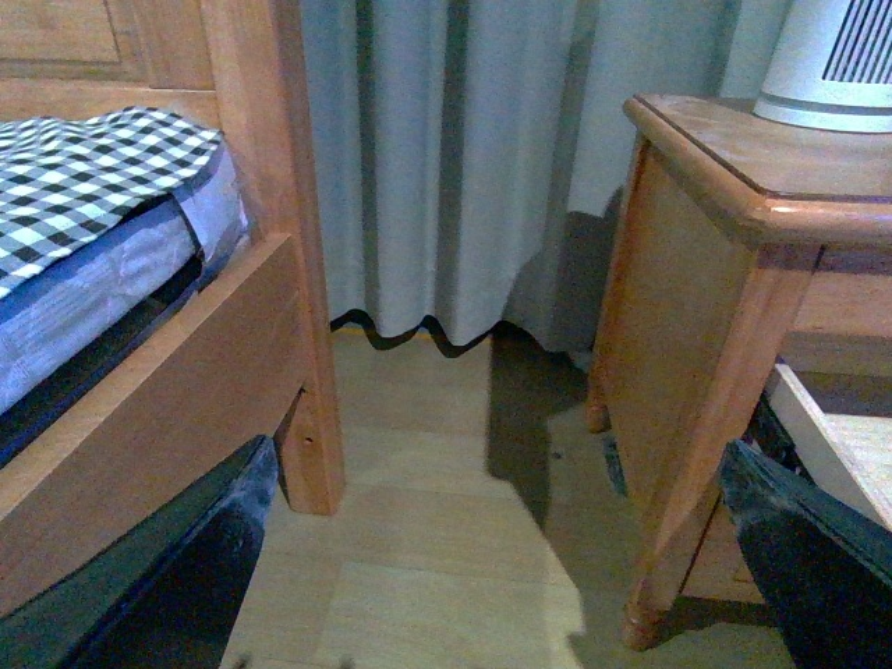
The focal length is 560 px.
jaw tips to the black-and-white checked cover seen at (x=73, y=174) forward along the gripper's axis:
270 millimetres
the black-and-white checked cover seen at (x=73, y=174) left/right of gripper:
Left
